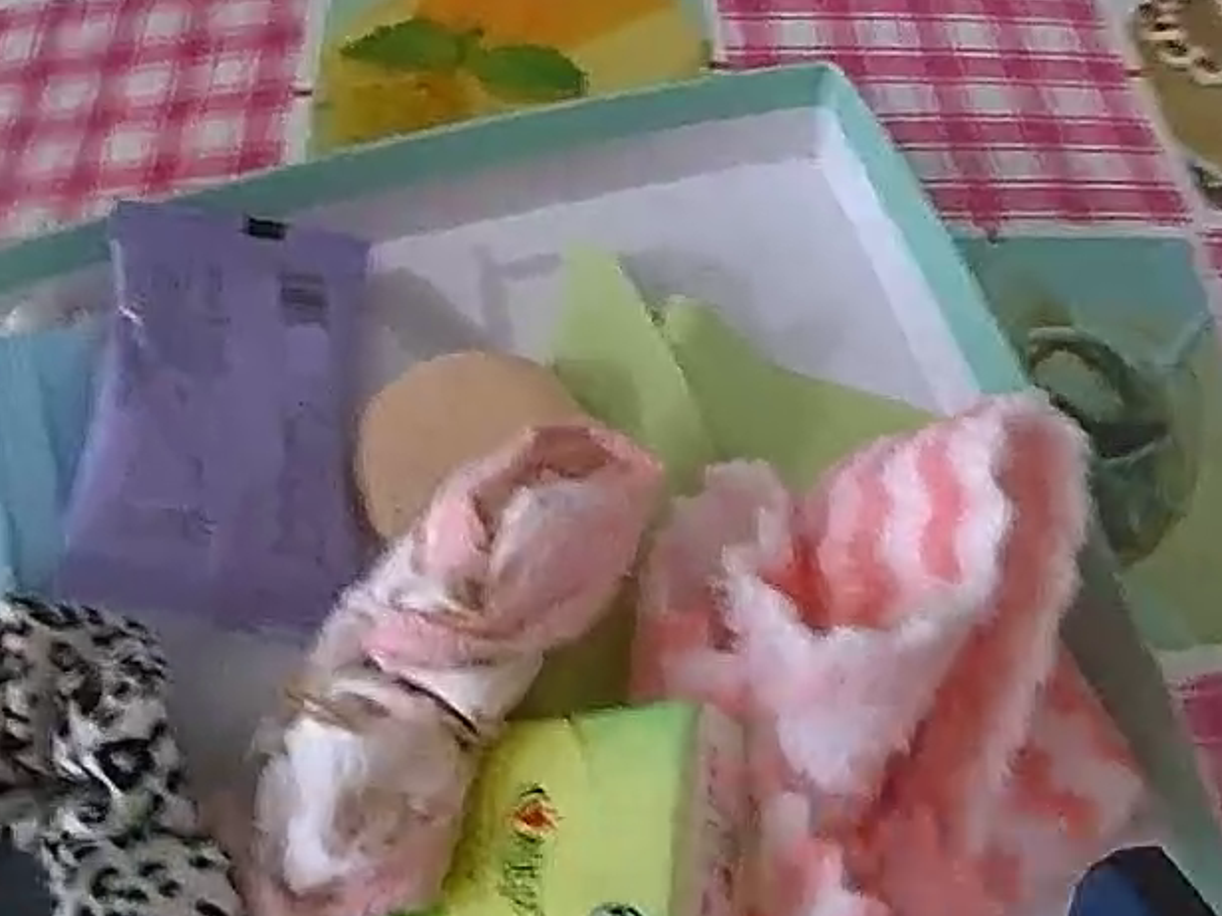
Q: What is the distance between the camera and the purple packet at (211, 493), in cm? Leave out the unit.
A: 23.5
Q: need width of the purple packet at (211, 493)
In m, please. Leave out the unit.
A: 0.054
